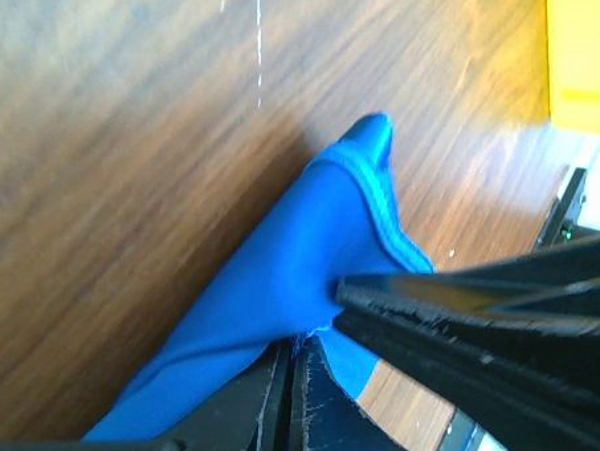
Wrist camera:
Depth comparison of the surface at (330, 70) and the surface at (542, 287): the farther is the surface at (330, 70).
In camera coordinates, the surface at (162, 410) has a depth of 10.7 cm.
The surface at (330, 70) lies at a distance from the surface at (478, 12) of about 11.7 cm.
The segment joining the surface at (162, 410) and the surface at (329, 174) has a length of 6.9 cm.
